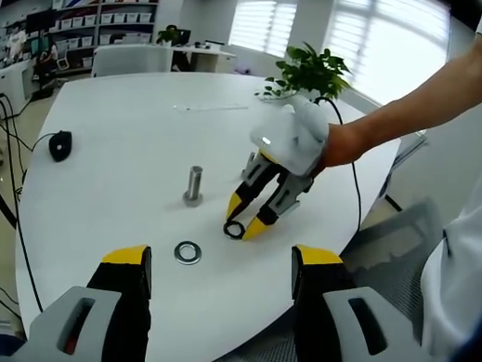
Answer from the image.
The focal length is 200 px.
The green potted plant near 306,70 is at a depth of 0.828 m.
